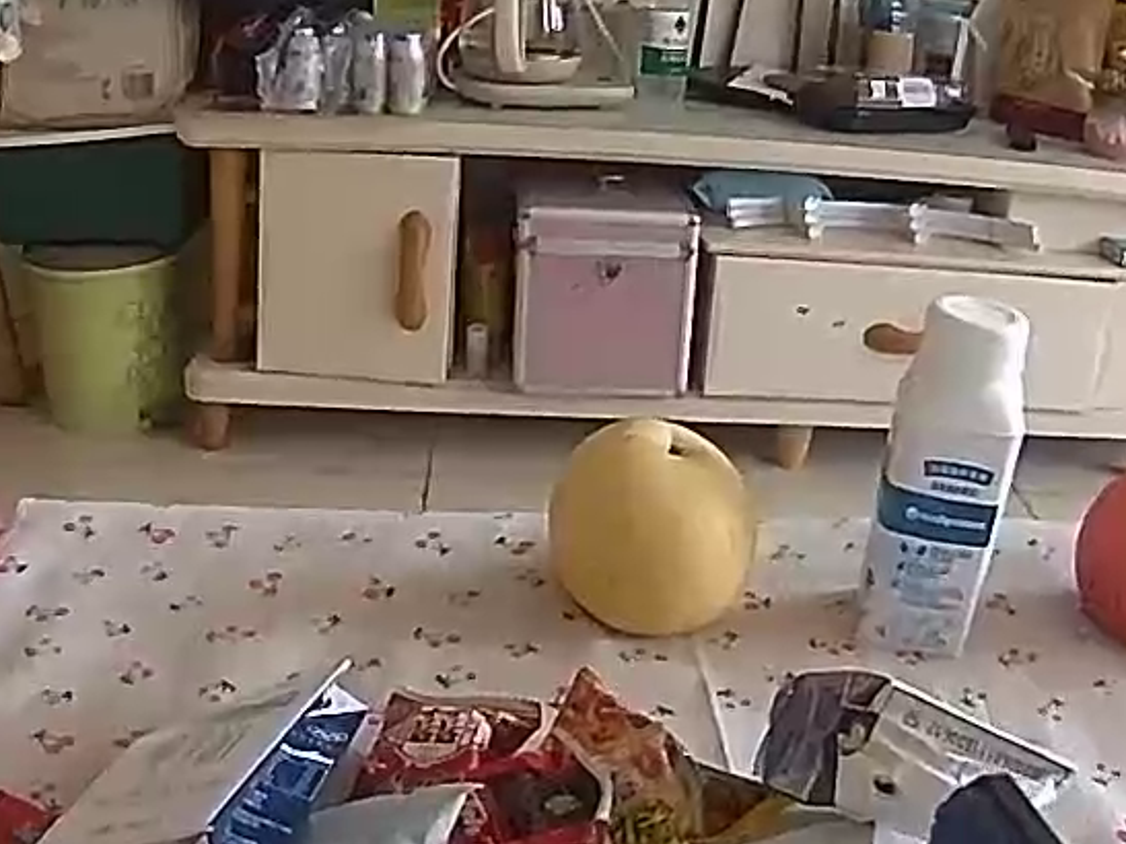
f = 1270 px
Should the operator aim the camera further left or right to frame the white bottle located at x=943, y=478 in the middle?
right
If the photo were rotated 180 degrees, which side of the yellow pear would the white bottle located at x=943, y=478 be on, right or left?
left
